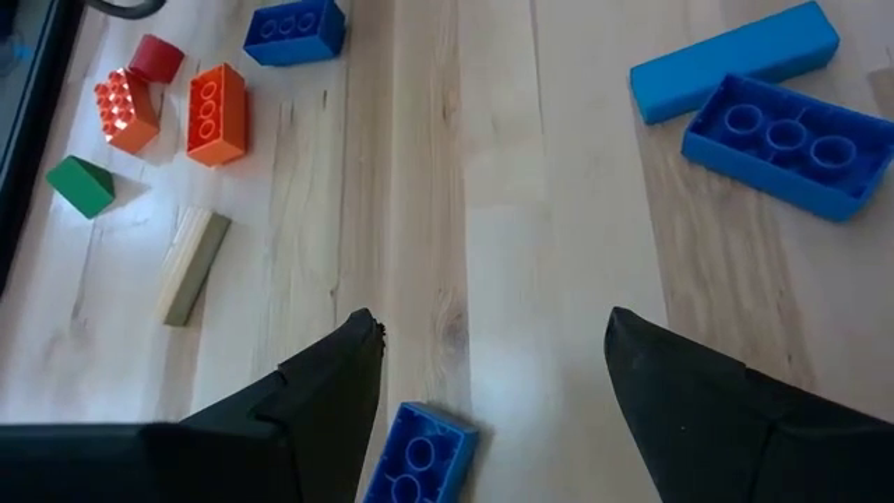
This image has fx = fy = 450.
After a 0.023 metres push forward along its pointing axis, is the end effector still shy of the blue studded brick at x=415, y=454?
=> Yes
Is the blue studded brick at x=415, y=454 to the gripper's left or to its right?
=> Left
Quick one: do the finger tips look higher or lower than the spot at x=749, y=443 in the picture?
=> Higher
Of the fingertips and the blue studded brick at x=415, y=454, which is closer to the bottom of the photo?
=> The blue studded brick at x=415, y=454
